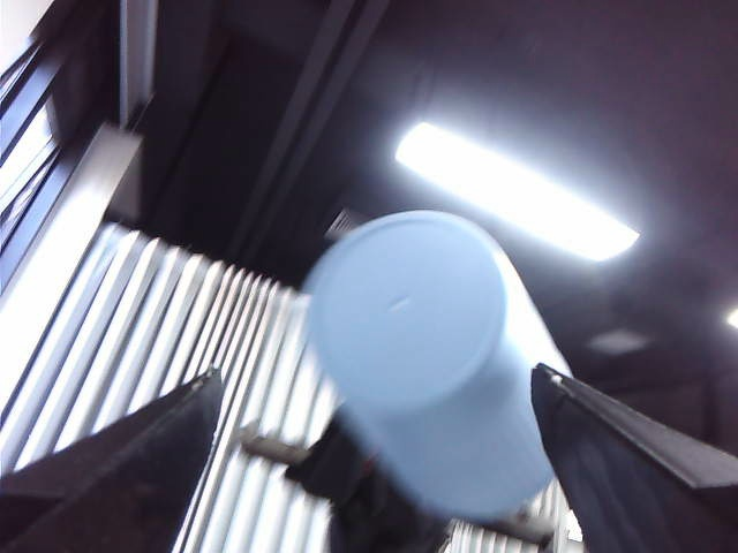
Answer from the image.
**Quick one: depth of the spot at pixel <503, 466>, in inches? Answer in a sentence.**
It's roughly 6.0 inches from the lens.

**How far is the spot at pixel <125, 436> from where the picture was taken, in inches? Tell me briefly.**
Around 3.7 inches.

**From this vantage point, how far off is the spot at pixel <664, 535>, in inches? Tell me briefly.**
About 3.3 inches.

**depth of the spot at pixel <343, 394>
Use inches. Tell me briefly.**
Approximately 5.9 inches.

